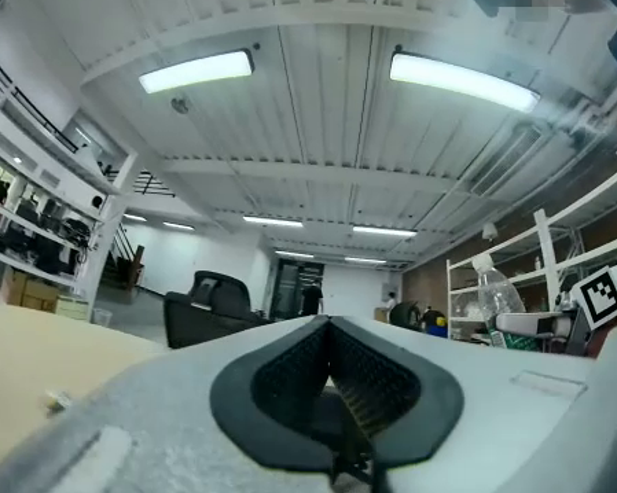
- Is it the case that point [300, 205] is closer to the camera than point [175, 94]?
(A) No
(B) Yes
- (A)
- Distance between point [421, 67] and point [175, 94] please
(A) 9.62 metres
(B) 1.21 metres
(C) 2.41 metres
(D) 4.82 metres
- (C)
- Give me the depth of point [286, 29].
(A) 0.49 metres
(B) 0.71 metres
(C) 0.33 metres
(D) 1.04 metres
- (D)
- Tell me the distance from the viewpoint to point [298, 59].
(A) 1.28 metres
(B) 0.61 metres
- (A)
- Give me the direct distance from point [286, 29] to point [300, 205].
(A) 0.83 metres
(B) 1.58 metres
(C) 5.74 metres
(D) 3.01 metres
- (D)
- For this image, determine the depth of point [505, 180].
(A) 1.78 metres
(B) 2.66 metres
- (A)
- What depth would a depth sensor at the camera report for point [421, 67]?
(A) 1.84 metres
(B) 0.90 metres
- (B)
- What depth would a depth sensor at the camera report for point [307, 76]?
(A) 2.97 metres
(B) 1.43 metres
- (B)
